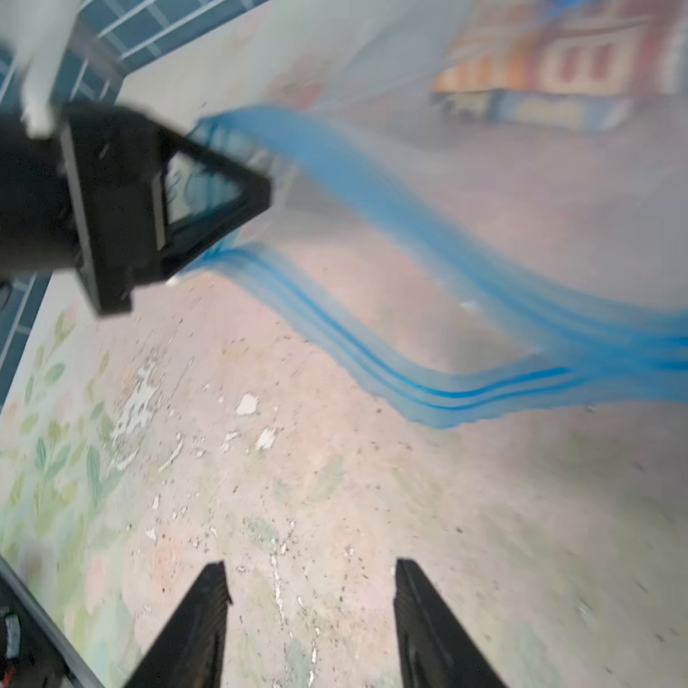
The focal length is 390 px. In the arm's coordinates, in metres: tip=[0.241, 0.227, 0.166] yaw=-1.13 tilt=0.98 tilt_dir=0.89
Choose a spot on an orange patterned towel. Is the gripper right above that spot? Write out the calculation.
Orange patterned towel: pixel (617, 46)
Spot straight below the gripper: (452, 548)
Gap right in the picture ≈ 0.136 m
Gap up in the picture ≈ 0.273 m
Picture right, in the arm's axes = (cos(yaw), sin(yaw)) = (cos(-1.13), sin(-1.13)) = (0.427, -0.904)
Picture up, in the arm's axes = (-sin(yaw), cos(yaw)) = (0.904, 0.427)
Move = gap right × picture right + gap up × picture up = 0.136 × (0.427, -0.904) + 0.273 × (0.904, 0.427) = (0.305, -0.006) m
Goal = tip + move = (0.241, 0.227) + (0.305, -0.006) = (0.546, 0.221) m
Distance to move = √(0.305² + (-0.006)²) = 0.305 m
Lined up (within 0.02 m)? 0.305 ≥ 0.02, so no
